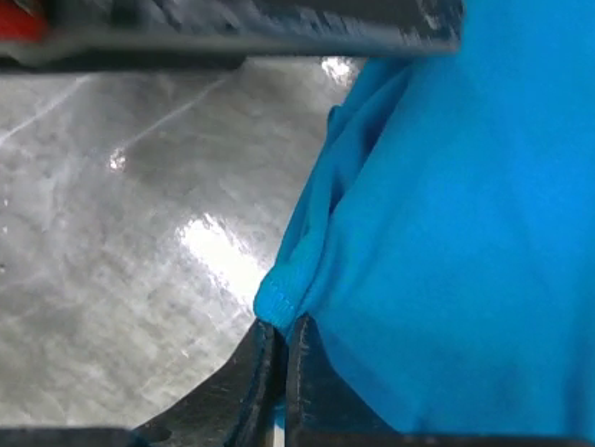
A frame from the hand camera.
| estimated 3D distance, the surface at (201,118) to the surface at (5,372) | 13.0 centimetres. |
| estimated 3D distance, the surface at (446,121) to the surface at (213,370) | 11.9 centimetres. |
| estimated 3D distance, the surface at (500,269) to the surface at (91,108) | 15.7 centimetres. |
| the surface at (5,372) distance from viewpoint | 22.4 centimetres. |
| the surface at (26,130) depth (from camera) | 22.2 centimetres. |
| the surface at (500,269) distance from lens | 15.8 centimetres. |
